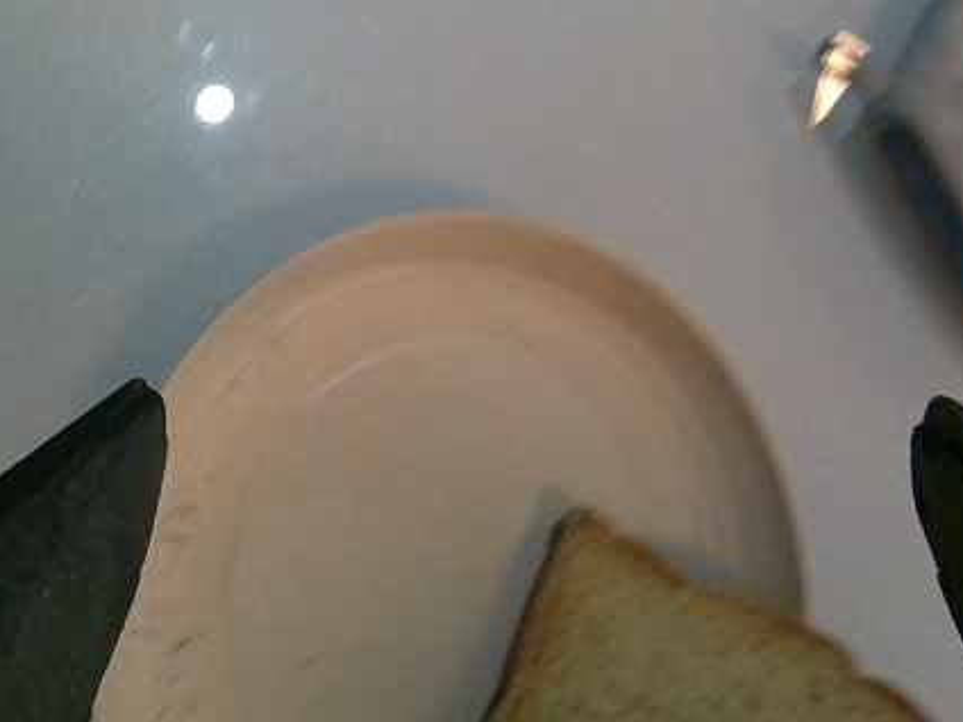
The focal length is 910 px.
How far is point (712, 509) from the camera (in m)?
0.312
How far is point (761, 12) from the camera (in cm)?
43.3
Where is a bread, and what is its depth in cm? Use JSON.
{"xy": [680, 679], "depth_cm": 25.6}
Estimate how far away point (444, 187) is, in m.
0.333
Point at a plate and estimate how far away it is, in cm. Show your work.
Pixel: (409, 446)
Edges: (294, 262), (480, 711)
Span in the image = √((480 - 294)² + (711 - 262)²) = 486 px
Real span ≈ 14.4 cm
Distance from the camera = focal length × real span / span in the image = 910 × 14.4 / 486 = 27.0 cm
